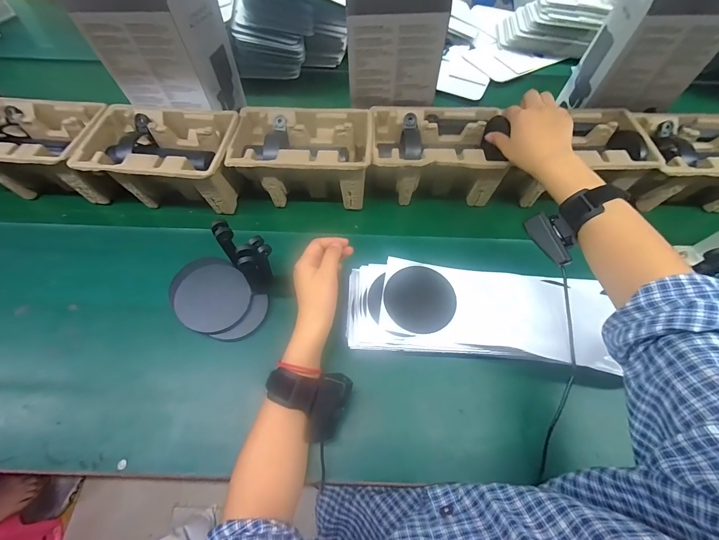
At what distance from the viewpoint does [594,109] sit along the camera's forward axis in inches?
21.16

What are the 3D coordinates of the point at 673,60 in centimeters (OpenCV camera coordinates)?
(50.0, -33.2, 48.4)

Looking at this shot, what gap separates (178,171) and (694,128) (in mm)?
841

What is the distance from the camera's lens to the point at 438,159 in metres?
0.455

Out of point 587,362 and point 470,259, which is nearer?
point 587,362

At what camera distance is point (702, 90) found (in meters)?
0.766

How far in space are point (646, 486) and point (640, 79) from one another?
0.616 m

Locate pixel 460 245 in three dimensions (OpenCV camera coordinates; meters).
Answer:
(0.173, -0.042, 0.519)

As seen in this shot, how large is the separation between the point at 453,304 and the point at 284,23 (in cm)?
67.6

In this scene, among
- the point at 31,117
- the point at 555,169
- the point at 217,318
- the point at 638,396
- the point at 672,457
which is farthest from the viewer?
the point at 31,117

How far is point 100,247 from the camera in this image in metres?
0.482

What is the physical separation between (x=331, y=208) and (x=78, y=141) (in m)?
0.407

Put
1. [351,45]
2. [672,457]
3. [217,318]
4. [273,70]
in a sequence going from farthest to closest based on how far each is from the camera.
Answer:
[273,70] → [351,45] → [217,318] → [672,457]

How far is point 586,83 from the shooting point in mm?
573

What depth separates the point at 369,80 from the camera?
505mm

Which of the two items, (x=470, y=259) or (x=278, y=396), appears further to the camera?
(x=470, y=259)

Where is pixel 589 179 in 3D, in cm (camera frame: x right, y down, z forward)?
(26.4, -10.4, 34.8)

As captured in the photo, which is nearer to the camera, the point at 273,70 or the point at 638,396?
the point at 638,396

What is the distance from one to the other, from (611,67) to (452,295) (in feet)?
1.610

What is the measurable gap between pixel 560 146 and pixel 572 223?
0.317ft

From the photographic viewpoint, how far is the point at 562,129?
377mm

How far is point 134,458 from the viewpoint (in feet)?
1.210

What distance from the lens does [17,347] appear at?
41.3cm
